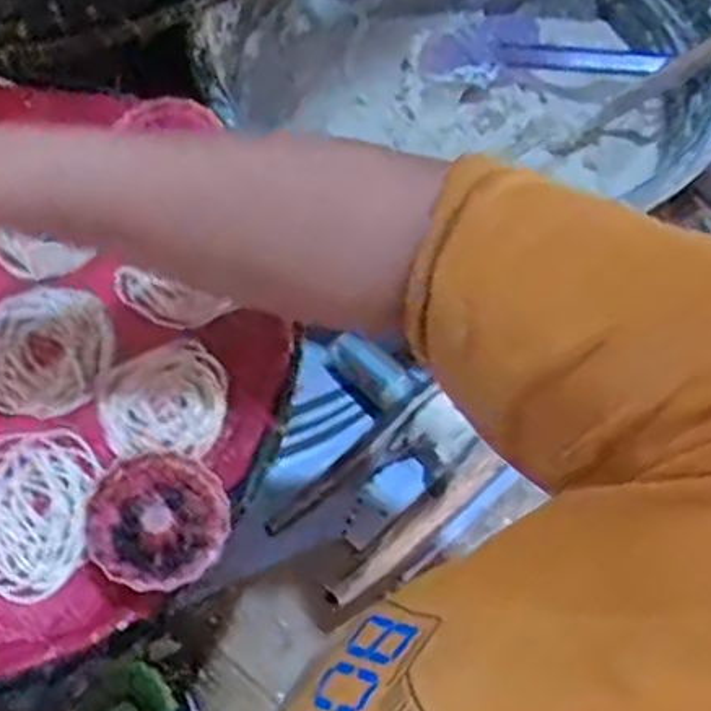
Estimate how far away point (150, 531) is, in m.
0.400
